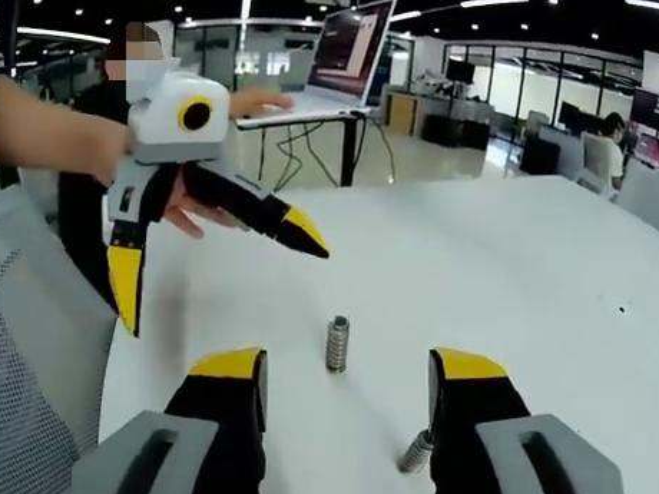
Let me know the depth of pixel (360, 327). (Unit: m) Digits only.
0.283
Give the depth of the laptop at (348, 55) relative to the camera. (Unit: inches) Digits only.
23.5
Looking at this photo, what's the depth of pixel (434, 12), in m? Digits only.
4.036
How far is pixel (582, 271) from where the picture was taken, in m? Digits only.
0.359
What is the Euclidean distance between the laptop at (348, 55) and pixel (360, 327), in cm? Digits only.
60.4
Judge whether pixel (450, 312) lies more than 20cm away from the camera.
yes
